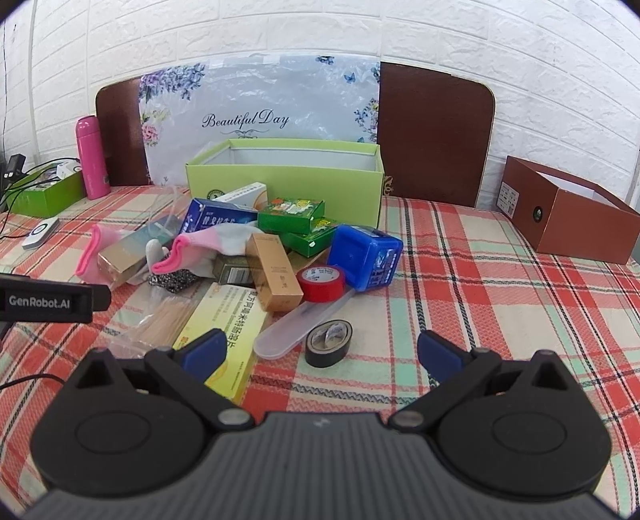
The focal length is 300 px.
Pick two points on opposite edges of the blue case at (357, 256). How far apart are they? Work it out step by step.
True span ≈ 7.2 cm
Edges: (331, 248), (395, 269)
Span in the image = sqrt((395 - 331)^2 + (269 - 248)^2) = 67 px
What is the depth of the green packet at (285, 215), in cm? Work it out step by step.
True span ≈ 6.8 cm
Edges: (258, 214), (319, 218)
Span in the image = sqrt((319 - 258)^2 + (218 - 214)^2) = 61 px
Distance = focal length * true span / span in the image = 300 * 6.8 / 61 = 33.4 cm
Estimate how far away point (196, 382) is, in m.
0.067
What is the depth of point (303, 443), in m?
0.049
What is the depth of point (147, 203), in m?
0.486
